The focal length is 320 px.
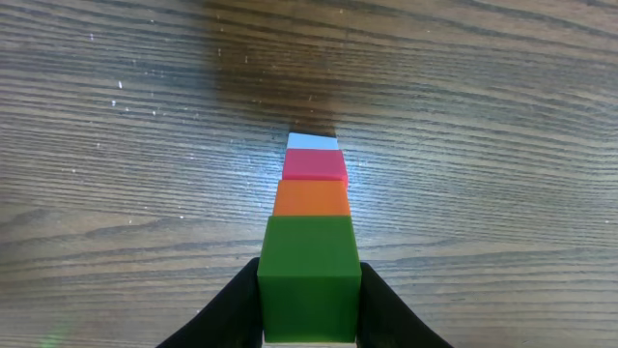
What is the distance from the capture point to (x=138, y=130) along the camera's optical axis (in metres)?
0.17

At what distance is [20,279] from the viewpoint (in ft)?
0.73

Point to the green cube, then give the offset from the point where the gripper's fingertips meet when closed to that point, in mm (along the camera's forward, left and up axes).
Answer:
(309, 253), offset (-18, 0, 11)

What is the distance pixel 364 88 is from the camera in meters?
0.16

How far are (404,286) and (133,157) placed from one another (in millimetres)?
193

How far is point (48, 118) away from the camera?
169 millimetres

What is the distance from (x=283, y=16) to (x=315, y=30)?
0.02 meters

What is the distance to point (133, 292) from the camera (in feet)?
0.74

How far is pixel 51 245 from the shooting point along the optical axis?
0.21 metres

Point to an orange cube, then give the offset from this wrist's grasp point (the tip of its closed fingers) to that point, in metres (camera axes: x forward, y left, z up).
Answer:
(311, 197), offset (0.006, -0.001, 0.024)

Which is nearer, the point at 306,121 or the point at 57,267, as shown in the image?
the point at 306,121

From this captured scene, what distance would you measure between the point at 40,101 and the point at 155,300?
148 millimetres

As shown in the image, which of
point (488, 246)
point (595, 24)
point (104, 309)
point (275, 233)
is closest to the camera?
point (275, 233)

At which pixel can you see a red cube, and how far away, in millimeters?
[314, 165], 125 millimeters

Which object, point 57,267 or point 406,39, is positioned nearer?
point 406,39

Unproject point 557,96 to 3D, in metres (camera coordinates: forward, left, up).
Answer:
(0.162, -0.129, 0.042)

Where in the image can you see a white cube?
(313, 142)

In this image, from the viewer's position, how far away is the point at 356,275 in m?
0.07

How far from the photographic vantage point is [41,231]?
20.2cm

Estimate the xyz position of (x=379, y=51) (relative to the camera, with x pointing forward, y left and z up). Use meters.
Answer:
(0.153, -0.035, 0.061)

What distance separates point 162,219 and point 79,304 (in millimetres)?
109
